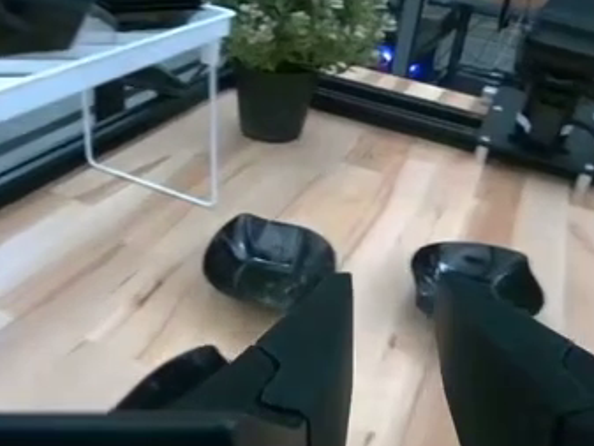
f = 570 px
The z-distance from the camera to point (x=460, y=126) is 0.608 m.
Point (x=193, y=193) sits 0.473 m from the camera.
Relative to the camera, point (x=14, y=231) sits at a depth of 0.409 m.
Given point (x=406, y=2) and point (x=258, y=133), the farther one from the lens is point (x=406, y=2).
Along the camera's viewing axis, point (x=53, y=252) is 0.392 m out.
